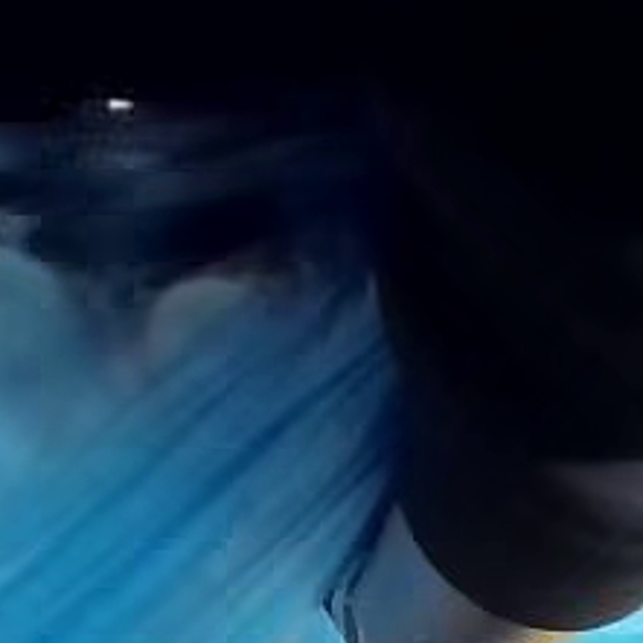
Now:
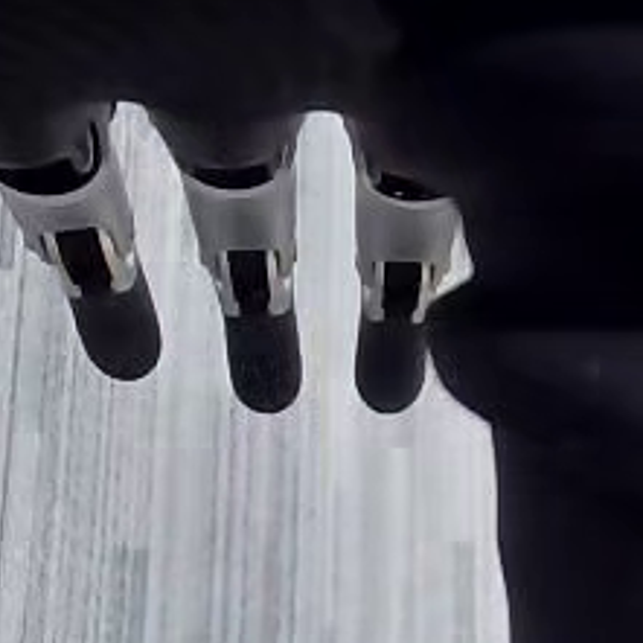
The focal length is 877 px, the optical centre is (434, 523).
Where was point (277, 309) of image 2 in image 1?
moved
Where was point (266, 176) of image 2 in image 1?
moved
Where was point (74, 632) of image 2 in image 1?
out of view
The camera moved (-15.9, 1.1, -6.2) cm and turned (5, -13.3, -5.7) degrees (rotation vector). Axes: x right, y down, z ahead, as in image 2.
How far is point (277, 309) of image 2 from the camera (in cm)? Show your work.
Same point in image 1: it moved, so can't triangulate
Estimated depth ≈ 16.3 cm
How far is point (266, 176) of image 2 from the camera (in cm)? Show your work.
Same point in image 1: it moved, so can't triangulate
Estimated depth ≈ 13.1 cm
